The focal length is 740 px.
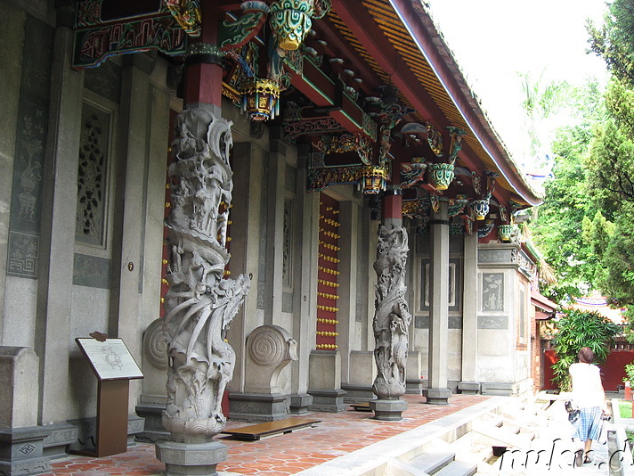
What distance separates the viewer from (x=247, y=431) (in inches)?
304

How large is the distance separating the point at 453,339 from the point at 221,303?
11533mm

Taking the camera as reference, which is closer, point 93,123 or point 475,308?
point 93,123

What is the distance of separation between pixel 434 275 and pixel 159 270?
7107 millimetres

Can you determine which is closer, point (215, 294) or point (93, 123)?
point (215, 294)

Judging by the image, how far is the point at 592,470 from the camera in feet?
30.1

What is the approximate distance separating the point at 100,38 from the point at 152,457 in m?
3.61

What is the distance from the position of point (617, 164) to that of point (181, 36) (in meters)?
8.78

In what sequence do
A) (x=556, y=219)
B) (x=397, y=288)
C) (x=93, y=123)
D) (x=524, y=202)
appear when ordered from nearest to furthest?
(x=93, y=123), (x=397, y=288), (x=524, y=202), (x=556, y=219)

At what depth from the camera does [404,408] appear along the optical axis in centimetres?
994

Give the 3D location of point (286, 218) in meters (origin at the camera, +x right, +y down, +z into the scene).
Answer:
(-0.46, -0.29, 11.03)

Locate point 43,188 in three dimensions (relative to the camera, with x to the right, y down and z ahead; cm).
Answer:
(-229, -41, 614)

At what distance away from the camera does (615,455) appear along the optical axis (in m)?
10.4

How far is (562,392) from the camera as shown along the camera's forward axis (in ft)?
77.0

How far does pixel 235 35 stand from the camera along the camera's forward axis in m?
5.61

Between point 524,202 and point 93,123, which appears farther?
point 524,202

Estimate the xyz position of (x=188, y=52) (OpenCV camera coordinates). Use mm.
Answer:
(-993, -1433, 5683)

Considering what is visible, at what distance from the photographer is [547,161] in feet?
87.7

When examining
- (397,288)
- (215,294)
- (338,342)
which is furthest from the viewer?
(338,342)

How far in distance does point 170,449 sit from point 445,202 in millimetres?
9327

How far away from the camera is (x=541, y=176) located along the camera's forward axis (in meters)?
21.6

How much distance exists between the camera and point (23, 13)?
6023 millimetres

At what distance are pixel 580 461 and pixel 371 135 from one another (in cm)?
487
